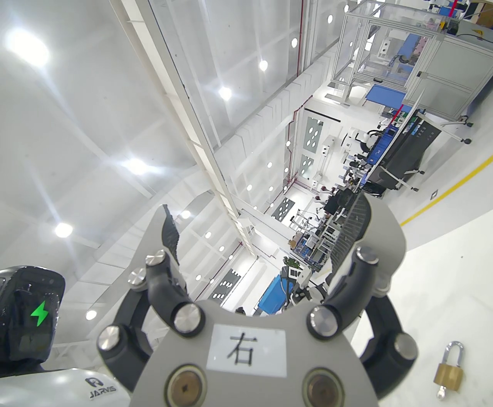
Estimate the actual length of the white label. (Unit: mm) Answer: About 27 mm, I think.
